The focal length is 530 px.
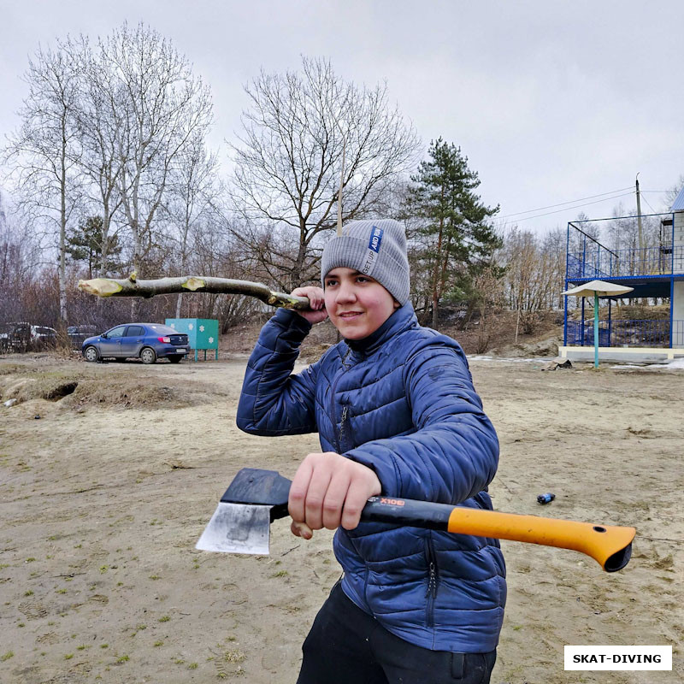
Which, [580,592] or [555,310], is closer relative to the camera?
[580,592]

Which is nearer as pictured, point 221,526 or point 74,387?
point 221,526

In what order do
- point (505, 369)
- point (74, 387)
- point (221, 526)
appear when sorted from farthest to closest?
point (505, 369), point (74, 387), point (221, 526)

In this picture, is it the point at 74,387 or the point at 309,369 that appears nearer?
the point at 309,369

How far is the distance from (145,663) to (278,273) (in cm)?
2628

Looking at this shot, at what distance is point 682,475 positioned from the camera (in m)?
5.52

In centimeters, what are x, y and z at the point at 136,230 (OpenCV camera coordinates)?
(-1124, -610, 2884)

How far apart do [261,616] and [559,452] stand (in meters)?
4.88

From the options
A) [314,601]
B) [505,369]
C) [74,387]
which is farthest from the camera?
[505,369]

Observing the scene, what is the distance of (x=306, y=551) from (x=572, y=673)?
1901mm

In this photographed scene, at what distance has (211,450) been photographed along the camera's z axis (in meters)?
7.25

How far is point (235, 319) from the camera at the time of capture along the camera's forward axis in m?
36.3

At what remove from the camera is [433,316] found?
32000 millimetres

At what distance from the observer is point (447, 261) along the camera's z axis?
30766 mm

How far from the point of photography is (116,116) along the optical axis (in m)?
27.2

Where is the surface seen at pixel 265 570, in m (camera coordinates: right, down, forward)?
(-0.52, 1.54, 3.56)

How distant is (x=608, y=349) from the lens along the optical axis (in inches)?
815

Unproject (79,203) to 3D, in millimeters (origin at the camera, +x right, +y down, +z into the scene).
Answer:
(-13345, -7031, 26859)

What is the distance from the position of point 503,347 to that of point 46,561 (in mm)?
24029

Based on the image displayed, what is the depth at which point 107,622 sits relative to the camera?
2.89 metres

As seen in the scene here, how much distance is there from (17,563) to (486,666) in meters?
3.59

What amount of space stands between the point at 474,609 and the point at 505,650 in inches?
65.1

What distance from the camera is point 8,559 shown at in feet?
12.3
